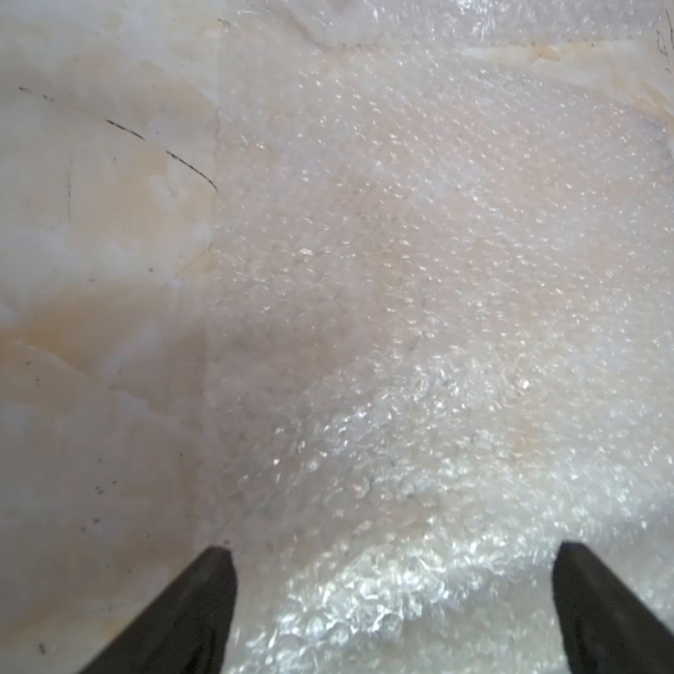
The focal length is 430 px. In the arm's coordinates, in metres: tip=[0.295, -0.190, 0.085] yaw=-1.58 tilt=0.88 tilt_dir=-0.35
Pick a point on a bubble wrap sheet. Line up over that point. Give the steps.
Bubble wrap sheet: at (469, 399)
Going straight down, the gripper lands at: (318, 536)
Gap right in the image ≈ 0.066 m
Gap up in the image ≈ 0.051 m
Image right, in the arm's axes = (cos(yaw), sin(yaw)) = (cos(-1.58), sin(-1.58)) = (-0.009, -1.000)
Image up, in the arm's axes = (-sin(yaw), cos(yaw)) = (1.000, -0.009)
Move = gap right · image right + gap up · image up = 0.066 · (-0.009, -1.000) + 0.051 · (1.000, -0.009) = (0.050, -0.066) m
Goal = tip + move = (0.295, -0.190) + (0.050, -0.066) = (0.345, -0.256) m
Distance to move = √(0.050² + (-0.066)²) = 0.083 m
Lined up already (within 0.02 m)? 0.083 ≥ 0.02, so no
